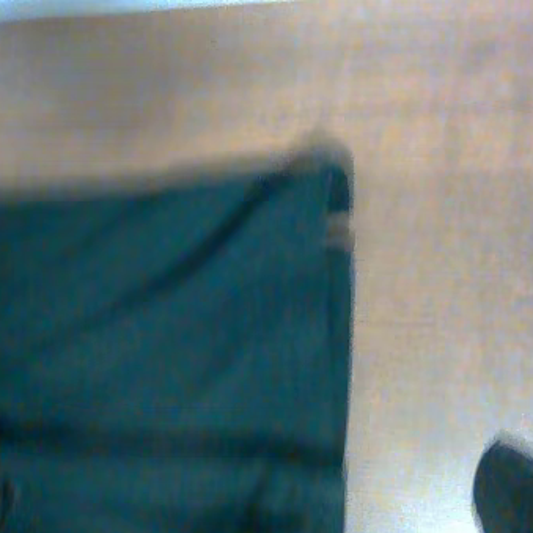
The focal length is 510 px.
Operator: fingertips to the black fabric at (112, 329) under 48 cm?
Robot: Yes.
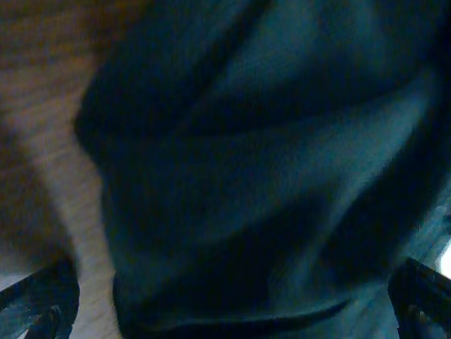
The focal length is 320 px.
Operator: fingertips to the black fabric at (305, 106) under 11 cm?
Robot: Yes.
